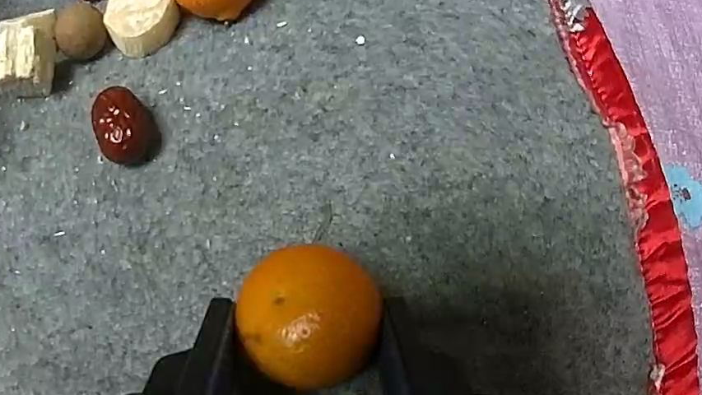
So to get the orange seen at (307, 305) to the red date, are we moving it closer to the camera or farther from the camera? farther
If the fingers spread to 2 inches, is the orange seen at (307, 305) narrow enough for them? yes
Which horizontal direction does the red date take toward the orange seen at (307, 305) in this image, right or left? right
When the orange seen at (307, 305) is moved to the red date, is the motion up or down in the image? up
